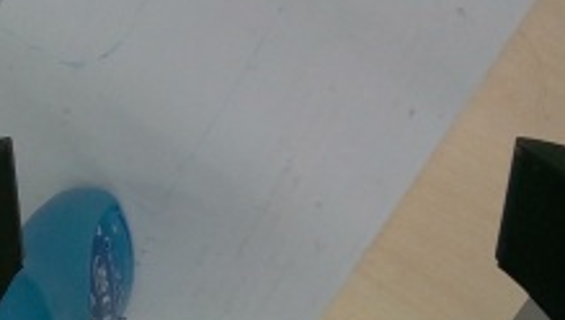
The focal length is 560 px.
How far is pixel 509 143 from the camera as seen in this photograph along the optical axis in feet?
1.251

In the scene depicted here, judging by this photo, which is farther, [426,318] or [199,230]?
[426,318]

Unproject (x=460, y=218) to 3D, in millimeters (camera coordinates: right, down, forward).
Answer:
(114, 37, 387)

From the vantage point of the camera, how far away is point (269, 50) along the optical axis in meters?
0.336

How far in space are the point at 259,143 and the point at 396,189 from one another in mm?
89

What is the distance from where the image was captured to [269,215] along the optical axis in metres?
0.353

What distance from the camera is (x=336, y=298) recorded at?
0.387 metres

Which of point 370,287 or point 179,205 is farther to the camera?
point 370,287

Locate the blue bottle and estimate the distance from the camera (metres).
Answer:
(63, 318), 0.207 metres

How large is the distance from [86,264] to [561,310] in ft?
0.670

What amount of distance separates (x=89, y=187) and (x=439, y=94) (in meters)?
0.221

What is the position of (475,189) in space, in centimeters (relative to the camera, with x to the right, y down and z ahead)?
(12.4, 1.9, 38.5)

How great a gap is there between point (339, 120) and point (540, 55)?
0.137 m

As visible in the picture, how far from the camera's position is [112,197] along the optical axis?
33.3 cm

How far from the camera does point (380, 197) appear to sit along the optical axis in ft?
1.177

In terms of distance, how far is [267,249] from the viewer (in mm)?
357

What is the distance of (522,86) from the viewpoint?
376mm
